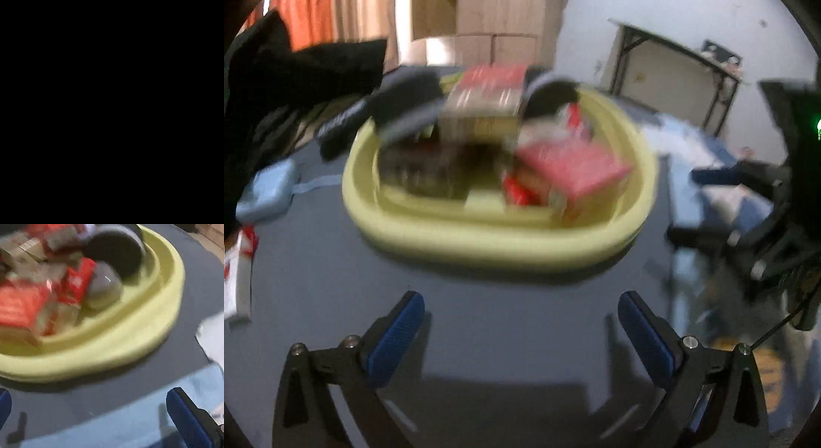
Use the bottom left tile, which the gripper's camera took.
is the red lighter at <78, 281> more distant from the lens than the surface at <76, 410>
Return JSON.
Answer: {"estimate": true}
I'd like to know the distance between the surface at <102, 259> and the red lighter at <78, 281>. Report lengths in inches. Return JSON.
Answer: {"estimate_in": 2.0}
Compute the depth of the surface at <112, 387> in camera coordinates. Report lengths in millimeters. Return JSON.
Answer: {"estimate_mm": 176}
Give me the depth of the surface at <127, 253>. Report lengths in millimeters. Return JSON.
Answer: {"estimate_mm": 213}
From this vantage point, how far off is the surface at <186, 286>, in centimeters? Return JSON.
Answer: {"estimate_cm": 26.4}
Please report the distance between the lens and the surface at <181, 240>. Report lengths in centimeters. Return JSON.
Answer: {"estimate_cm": 34.6}
